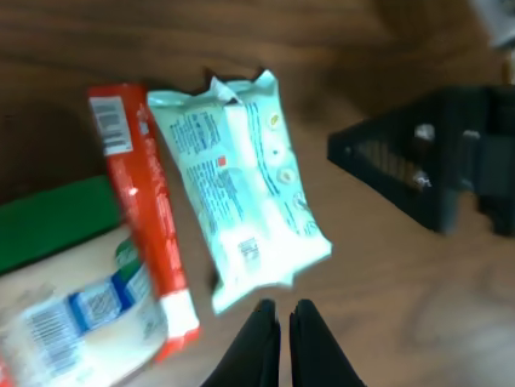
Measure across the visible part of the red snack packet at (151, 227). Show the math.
Actual size ~ 15.2 cm
Edges: (114, 85), (183, 346)
Size in the image = sqrt((183 - 114)**2 + (346 - 85)**2) = 270 px
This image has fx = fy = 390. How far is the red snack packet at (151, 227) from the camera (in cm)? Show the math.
Depth = focal length * actual size / size in the image = 390 * 15.2 / 270 = 22.0 cm
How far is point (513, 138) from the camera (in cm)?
15.6
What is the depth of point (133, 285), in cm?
16.8
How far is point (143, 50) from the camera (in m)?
0.23
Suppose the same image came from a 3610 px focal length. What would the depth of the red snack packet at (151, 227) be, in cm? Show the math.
Depth = focal length * actual size / size in the image = 3610 * 15.2 / 270 = 203.2 cm
